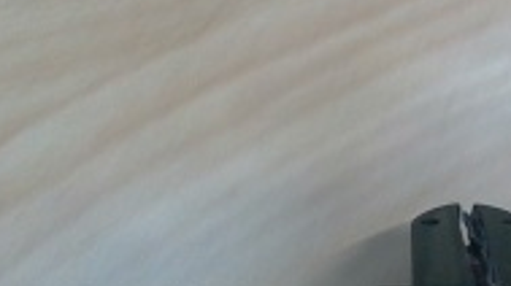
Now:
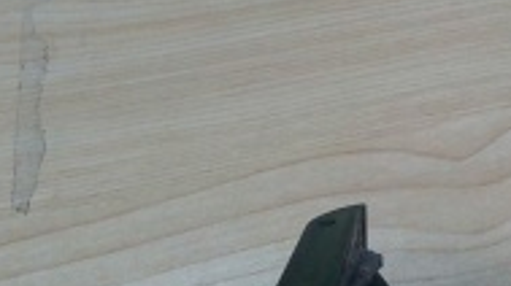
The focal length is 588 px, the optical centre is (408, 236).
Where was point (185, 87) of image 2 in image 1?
out of view
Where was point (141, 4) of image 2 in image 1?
out of view
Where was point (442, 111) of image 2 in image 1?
out of view
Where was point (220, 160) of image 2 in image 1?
out of view
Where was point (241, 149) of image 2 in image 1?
out of view
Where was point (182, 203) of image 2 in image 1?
out of view
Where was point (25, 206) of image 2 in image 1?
out of view
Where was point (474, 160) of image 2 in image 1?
out of view
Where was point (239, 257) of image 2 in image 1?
out of view
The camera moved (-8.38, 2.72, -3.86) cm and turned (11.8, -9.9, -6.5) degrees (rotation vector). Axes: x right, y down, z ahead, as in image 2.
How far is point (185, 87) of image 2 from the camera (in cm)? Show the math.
Match in image 1: out of view, so can't triangulate
Depth by eye: about 18.3 cm
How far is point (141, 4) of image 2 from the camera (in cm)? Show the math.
Match in image 1: out of view, so can't triangulate
Depth by eye: about 20.7 cm
